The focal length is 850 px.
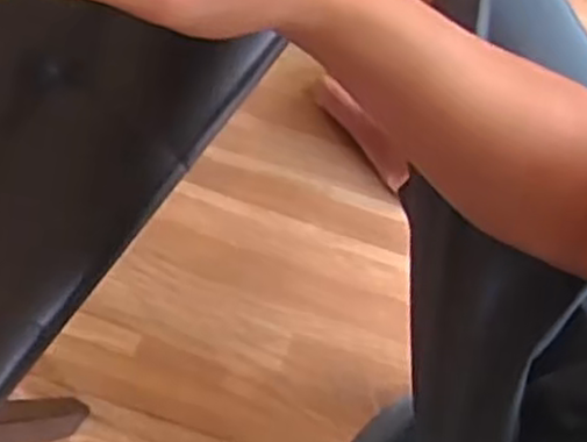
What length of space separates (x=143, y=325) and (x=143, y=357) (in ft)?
0.128

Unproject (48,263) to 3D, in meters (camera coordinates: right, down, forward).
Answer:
(-0.163, 0.028, 0.578)

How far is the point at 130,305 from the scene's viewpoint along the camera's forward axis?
3.408 ft

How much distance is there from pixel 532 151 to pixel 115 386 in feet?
2.402

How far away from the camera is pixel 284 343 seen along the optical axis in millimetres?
1033

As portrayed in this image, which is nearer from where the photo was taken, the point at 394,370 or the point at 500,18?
the point at 500,18

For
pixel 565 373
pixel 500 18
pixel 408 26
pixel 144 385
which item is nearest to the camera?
pixel 408 26

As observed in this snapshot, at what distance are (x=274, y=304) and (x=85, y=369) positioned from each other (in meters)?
0.236

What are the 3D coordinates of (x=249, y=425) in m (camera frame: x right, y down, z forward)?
(-0.053, 0.243, 1.013)

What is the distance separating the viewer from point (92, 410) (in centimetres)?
101.1

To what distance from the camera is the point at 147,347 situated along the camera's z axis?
1.031 meters

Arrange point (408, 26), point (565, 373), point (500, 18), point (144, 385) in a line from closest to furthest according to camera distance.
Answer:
point (408, 26) → point (565, 373) → point (500, 18) → point (144, 385)

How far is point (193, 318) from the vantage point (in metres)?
1.035

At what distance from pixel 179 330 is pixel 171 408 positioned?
92 mm

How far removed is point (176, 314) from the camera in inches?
40.86

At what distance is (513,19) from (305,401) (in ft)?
1.953

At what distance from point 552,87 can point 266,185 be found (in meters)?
0.666

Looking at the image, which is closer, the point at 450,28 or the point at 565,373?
the point at 450,28

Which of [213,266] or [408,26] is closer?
[408,26]

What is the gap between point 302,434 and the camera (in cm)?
101.2

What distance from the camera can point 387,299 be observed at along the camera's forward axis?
1.044m

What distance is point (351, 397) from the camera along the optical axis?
3.355 ft

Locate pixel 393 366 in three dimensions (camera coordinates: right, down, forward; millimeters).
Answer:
(122, 178, 1032)
